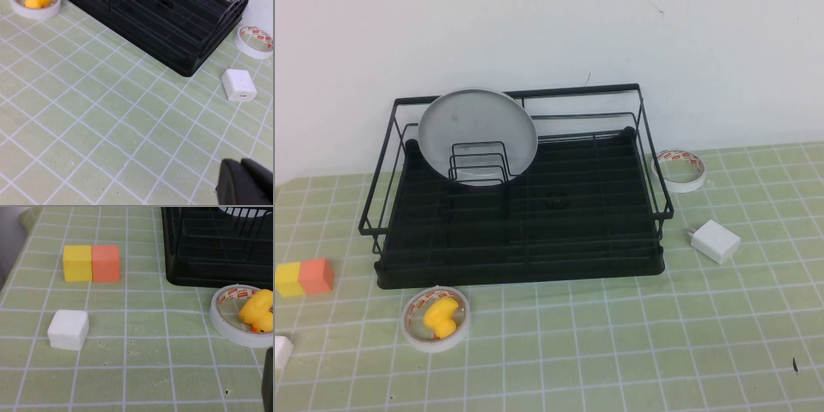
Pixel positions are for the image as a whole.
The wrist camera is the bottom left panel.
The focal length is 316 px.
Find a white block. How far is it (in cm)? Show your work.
Position in the image: (68, 329)
Endpoints: (65, 349), (70, 310)
Apparent size = sqrt((70 - 65)^2 + (349 - 310)^2) = 39 px
Real size ≈ 4.4 cm
Distance from the camera = focal length * real size / apparent size = 316 * 4.4 / 39 = 35.7 cm
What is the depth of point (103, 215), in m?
0.626
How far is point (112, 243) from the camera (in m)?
0.545
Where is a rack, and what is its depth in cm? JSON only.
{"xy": [236, 270], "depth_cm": 46.5}
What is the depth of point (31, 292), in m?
0.425
